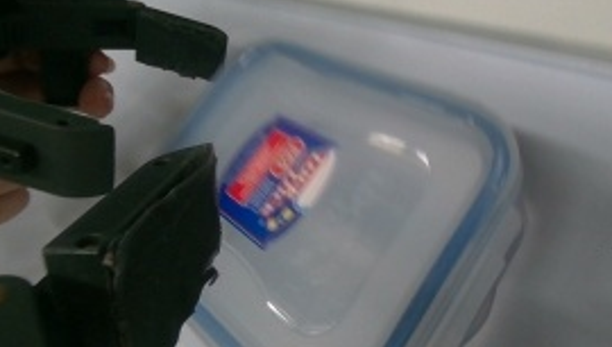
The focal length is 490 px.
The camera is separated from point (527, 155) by 165 millimetres.
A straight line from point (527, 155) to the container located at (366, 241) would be 78 millimetres long.
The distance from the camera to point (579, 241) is 144 millimetres.
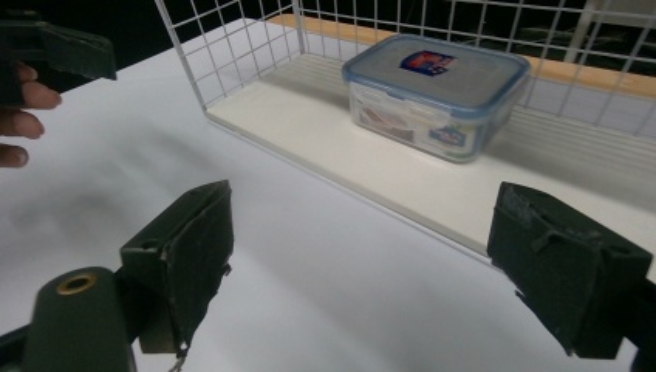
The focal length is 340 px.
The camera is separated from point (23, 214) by 281 millimetres.
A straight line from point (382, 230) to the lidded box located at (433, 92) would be 99 millimetres long.
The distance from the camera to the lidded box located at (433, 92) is 226 millimetres.
